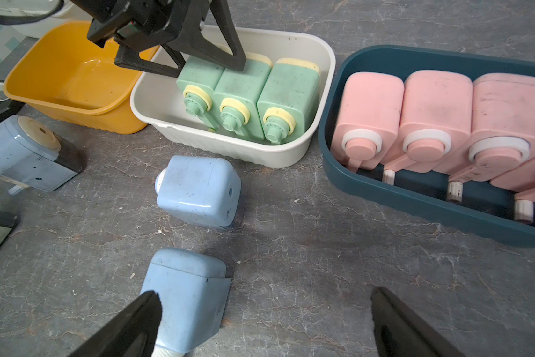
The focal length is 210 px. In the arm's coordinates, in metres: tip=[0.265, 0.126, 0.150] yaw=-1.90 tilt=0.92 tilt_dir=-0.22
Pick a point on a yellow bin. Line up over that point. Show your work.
Yellow bin: at (60, 109)
Spot straight below the gripper: (283, 301)
Gap right in the image ≈ -0.296 m
Gap up in the image ≈ 0.219 m
Image right, in the arm's axes = (cos(yaw), sin(yaw)) = (cos(-1.90), sin(-1.90)) = (-0.323, -0.946)
Image up, in the arm's axes = (-sin(yaw), cos(yaw)) = (0.946, -0.323)
Move = gap right * image right + gap up * image up = -0.296 * (-0.323, -0.946) + 0.219 * (0.946, -0.323) = (0.303, 0.209) m
Goal = tip + move = (0.265, 0.126) + (0.303, 0.209) = (0.568, 0.335) m
Distance to move = sqrt(0.303^2 + 0.209^2) = 0.368 m
Lined up before the move (within 0.02 m)? 0.368 >= 0.02, so no
